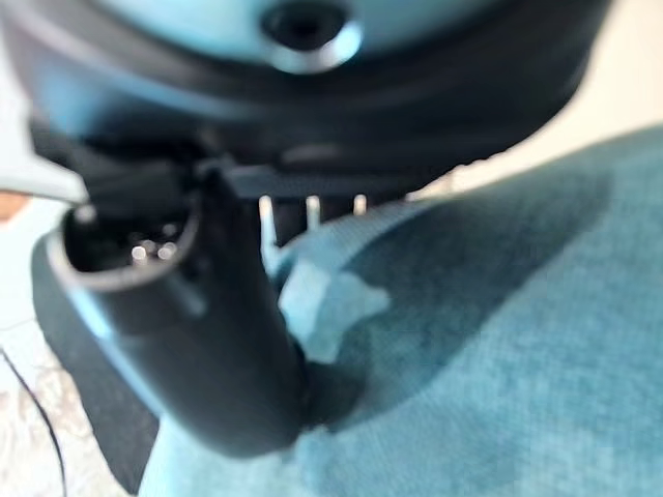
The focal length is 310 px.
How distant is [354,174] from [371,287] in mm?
50

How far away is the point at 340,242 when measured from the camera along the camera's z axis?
0.116 metres

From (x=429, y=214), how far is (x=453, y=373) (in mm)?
52

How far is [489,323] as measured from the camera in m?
0.095

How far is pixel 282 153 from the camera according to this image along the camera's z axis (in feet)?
0.205

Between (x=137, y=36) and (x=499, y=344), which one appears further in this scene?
(x=499, y=344)

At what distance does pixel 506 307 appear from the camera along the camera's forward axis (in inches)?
3.73

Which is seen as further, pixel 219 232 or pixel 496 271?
pixel 496 271

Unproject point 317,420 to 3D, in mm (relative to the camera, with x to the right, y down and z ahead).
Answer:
(-4, 54, 105)

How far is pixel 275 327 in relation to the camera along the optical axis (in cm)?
8.3

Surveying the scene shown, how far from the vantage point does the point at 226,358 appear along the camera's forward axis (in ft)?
0.248

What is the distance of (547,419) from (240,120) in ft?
0.302

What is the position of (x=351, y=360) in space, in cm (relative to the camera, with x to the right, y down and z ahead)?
(0.7, 3.6, 10.9)

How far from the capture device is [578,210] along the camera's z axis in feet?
0.298

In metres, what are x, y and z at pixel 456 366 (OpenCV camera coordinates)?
(0.039, 0.034, 0.098)

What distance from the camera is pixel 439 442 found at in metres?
0.101

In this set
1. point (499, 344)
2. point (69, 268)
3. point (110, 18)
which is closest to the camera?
point (110, 18)

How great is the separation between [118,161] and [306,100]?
0.116 ft

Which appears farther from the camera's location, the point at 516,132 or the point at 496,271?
the point at 496,271

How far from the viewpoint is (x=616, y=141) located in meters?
0.097

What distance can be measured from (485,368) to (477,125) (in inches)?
2.64

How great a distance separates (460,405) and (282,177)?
84 mm

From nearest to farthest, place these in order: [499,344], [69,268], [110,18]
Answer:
[110,18] → [69,268] → [499,344]
